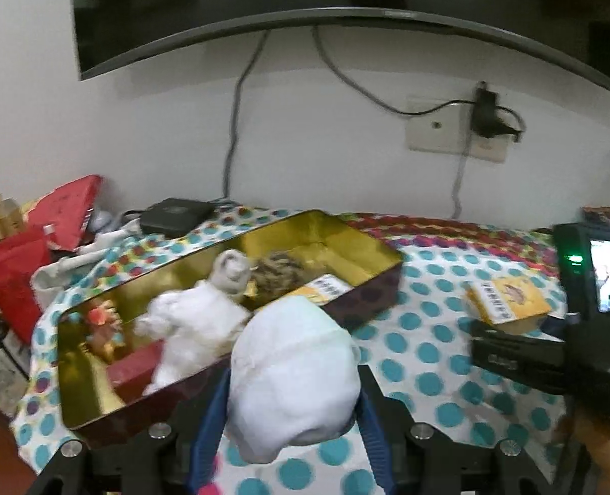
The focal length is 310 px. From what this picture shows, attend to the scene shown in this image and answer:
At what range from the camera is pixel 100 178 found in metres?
0.538

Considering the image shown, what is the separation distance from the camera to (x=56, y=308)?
32.4cm

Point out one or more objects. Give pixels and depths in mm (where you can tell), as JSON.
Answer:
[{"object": "gold tin box", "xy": [346, 238], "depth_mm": 373}, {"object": "white rolled sock", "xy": [292, 378]}]

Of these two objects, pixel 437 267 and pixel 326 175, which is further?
pixel 326 175

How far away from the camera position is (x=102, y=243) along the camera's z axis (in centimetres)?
43.0

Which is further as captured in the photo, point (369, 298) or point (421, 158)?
point (421, 158)

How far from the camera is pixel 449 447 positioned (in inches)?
2.35

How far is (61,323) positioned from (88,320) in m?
0.034

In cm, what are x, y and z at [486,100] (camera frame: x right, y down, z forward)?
(25.7, -21.8, 35.2)

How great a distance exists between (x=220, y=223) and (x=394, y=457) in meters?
0.481

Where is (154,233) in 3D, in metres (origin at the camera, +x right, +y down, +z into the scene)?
(-0.251, -0.029, 0.477)

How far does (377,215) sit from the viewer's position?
512mm

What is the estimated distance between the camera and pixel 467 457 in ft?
0.194

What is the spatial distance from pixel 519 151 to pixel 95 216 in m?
0.801

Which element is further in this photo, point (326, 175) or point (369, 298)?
point (326, 175)

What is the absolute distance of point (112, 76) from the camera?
444 millimetres

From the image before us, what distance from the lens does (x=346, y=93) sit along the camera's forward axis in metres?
0.431

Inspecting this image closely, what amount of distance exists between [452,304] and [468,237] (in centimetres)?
17.9
